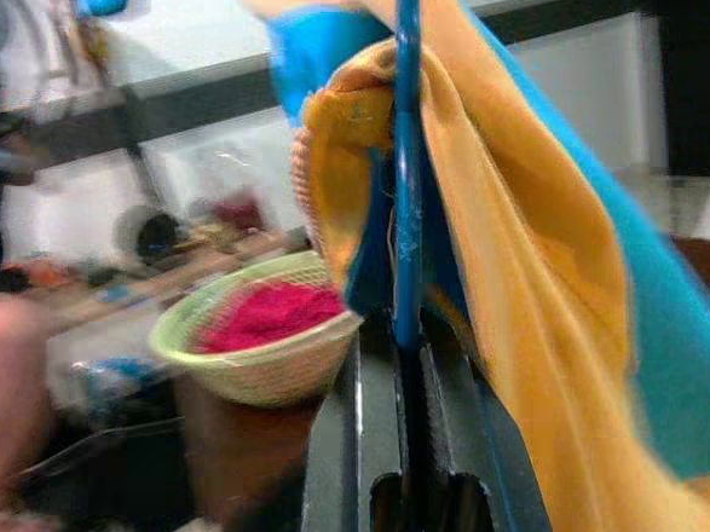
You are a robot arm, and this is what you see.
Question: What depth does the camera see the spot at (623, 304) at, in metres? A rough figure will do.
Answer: The spot at (623, 304) sits about 0.12 metres away.

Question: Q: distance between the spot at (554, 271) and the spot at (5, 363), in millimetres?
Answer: It comes to 983 millimetres.

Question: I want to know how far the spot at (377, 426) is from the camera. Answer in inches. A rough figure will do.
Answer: Maybe 3 inches.

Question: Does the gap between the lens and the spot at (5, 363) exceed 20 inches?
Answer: Yep.

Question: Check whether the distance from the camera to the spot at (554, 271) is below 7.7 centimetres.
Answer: Nope.

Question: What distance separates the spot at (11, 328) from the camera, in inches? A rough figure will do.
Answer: Around 33 inches.

